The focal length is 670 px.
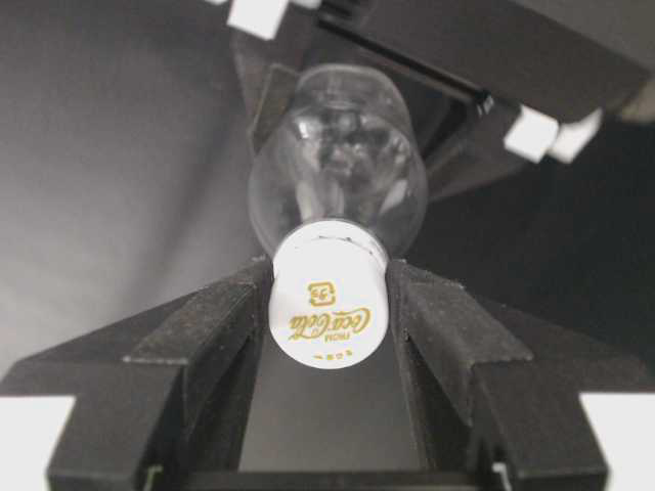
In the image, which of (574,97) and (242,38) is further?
(242,38)

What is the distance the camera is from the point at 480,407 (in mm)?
89

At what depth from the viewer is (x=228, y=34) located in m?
0.316

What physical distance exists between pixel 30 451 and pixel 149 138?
0.274 metres

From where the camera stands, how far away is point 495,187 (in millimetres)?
346

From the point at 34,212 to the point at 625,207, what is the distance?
1.027 ft

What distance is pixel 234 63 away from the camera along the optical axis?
0.321m

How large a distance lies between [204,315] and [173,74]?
0.240 meters

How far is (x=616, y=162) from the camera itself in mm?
340

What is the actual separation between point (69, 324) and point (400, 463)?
0.218m

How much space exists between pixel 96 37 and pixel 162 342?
10.36 inches

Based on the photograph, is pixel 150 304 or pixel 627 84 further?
pixel 150 304

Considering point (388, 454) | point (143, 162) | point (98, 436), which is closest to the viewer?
point (98, 436)

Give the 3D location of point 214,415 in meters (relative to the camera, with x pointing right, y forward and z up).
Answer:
(-0.020, 0.123, -0.030)

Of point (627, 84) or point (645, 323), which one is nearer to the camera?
point (627, 84)

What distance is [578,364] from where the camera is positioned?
86 mm

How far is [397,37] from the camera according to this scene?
0.140 metres

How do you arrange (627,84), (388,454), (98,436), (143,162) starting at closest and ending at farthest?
1. (98,436)
2. (627,84)
3. (143,162)
4. (388,454)

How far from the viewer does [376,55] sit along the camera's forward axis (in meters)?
0.230

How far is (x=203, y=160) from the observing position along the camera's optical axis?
34.0 centimetres

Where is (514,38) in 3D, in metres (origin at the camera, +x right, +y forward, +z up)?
(0.038, 0.132, 0.043)

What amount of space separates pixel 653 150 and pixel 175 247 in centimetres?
25.3

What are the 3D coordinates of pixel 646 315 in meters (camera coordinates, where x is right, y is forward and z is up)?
(0.182, 0.375, -0.034)
